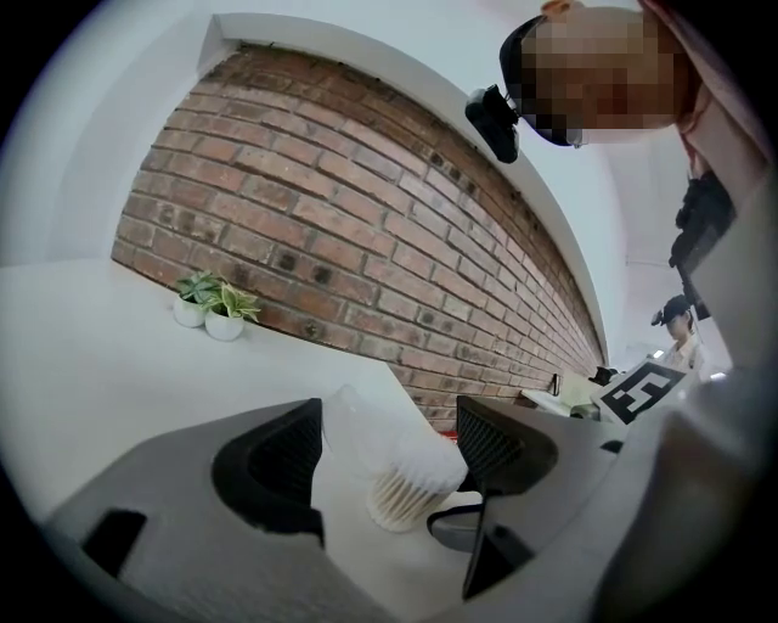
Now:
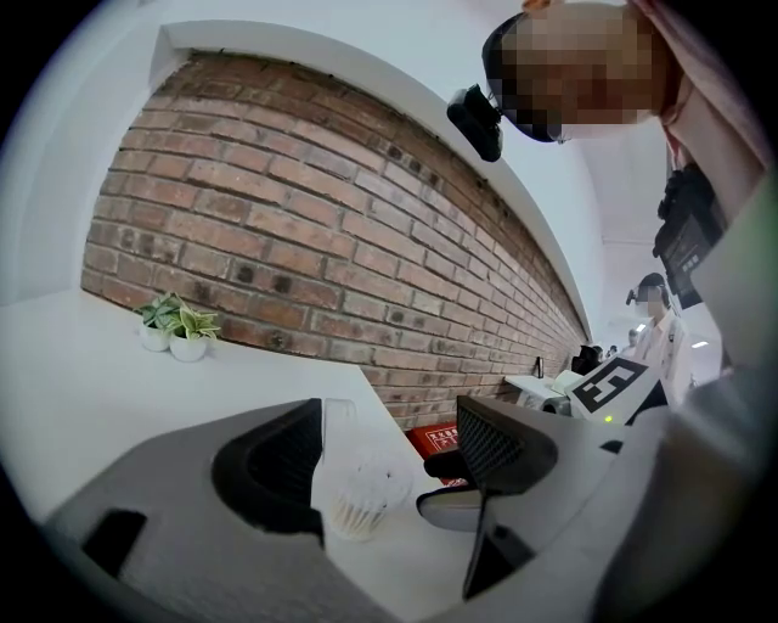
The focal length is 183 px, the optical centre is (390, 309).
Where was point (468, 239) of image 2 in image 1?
[500, 248]
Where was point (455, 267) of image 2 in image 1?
[485, 275]
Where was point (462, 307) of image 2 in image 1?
[489, 315]
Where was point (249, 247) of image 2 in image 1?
[294, 236]
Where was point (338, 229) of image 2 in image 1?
[380, 228]
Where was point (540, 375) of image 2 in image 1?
[555, 392]
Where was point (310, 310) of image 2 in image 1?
[346, 304]
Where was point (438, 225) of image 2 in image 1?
[472, 233]
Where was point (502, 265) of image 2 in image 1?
[529, 278]
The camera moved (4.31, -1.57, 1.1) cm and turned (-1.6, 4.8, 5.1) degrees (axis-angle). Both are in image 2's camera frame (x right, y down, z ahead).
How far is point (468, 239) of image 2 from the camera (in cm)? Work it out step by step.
Match in image 1: (500, 248)
Lens distortion: too large to triangulate
Estimated depth ≈ 56.4 cm
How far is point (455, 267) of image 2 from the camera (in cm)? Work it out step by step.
Match in image 1: (485, 275)
Lens distortion: small
With the camera's turn undone = (485, 275) rotated by (1.6, -4.8, -5.1) degrees = (463, 264)
Shift in x = 463 − 455 = 8 px, too small to triangulate
Estimated depth ≈ 55.5 cm
